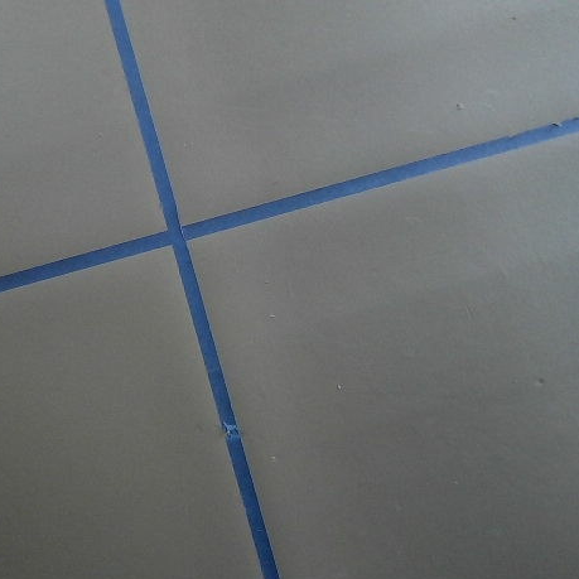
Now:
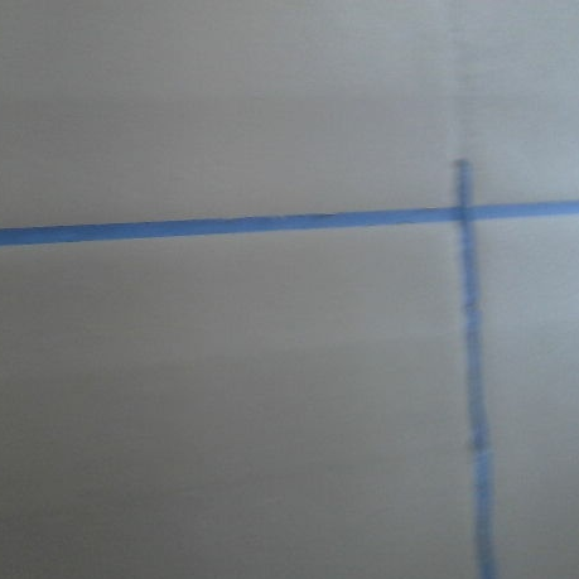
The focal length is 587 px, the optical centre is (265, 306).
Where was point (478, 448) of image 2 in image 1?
out of view
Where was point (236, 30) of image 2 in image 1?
out of view
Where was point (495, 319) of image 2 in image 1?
out of view
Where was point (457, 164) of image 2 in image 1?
out of view
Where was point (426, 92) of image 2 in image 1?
out of view
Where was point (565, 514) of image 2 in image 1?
out of view
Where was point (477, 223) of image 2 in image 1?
out of view
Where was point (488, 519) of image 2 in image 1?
out of view
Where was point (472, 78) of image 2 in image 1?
out of view
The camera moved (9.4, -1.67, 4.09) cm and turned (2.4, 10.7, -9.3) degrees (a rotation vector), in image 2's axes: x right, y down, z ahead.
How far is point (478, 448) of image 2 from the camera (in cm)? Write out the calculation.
In image 1: out of view, so can't triangulate
Estimated depth ~ 40.4 cm
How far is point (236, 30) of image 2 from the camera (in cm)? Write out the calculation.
In image 1: out of view, so can't triangulate
Estimated depth ~ 38.6 cm
